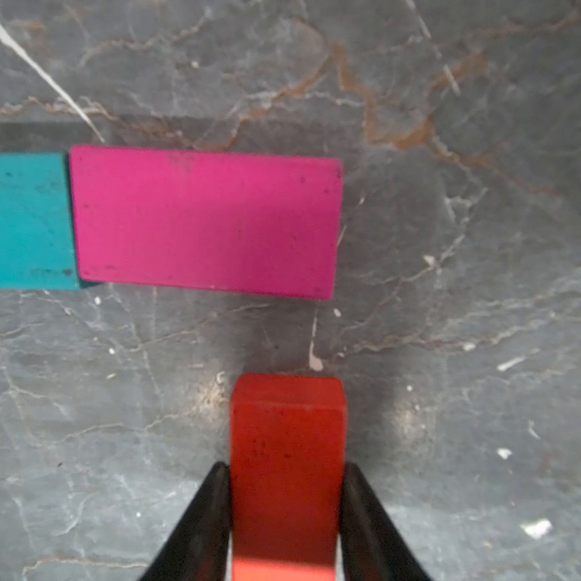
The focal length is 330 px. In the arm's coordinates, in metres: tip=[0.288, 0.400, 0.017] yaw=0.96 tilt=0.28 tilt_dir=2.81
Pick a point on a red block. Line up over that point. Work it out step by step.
Red block: at (288, 452)
Where the gripper would land: (294, 477)
Error right in the image ≈ -0.001 m
Error up in the image ≈ 0.017 m
Image right, in the arm's axes = (cos(yaw), sin(yaw)) = (cos(0.96), sin(0.96)) = (0.574, 0.819)
Image up, in the arm's axes = (-sin(yaw), cos(yaw)) = (-0.819, 0.574)
Move = error right × image right + error up × image up = -0.001 × (0.574, 0.819) + 0.017 × (-0.819, 0.574) = (-0.014, 0.009) m
Goal = tip + move = (0.288, 0.400) + (-0.014, 0.009) = (0.274, 0.409) m
Length of the move = √((-0.014)² + 0.009²) = 0.017 m
Lined up before the move (within 0.02 m)? 0.017 < 0.02, so yes
